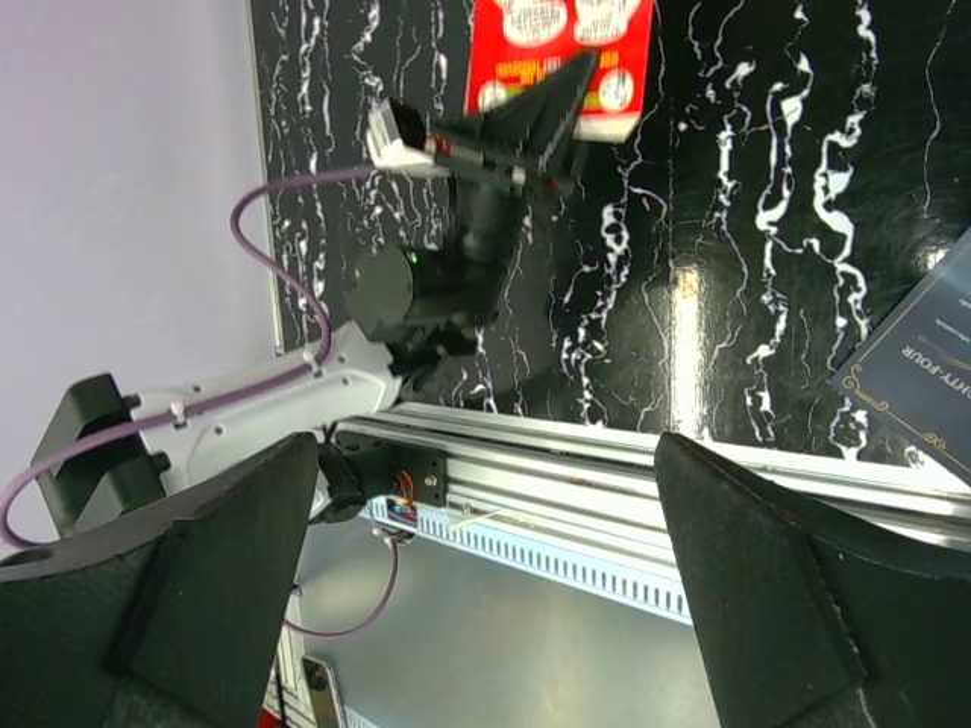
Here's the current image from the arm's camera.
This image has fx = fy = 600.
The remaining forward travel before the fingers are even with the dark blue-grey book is 6.6 inches.
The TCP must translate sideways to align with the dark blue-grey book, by 10.9 inches to the right.
